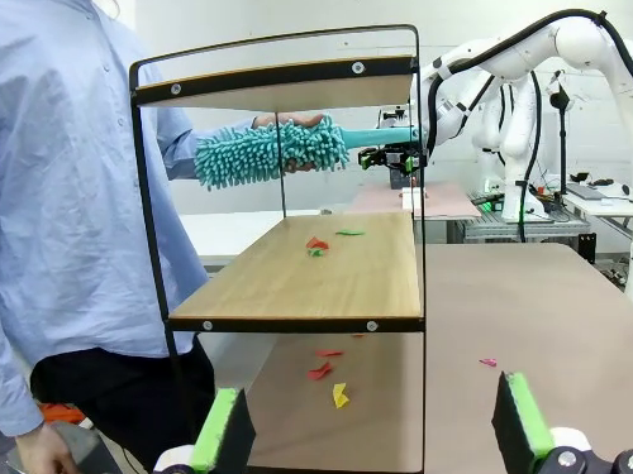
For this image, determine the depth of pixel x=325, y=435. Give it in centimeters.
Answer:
About 42.9 cm
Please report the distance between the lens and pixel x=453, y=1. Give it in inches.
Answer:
About 124.8 in
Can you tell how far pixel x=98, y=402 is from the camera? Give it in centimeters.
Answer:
About 50.7 cm
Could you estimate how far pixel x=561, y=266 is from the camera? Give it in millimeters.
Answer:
About 864 mm
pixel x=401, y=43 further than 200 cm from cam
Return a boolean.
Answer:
True
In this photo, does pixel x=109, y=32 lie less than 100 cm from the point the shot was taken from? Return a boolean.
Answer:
True
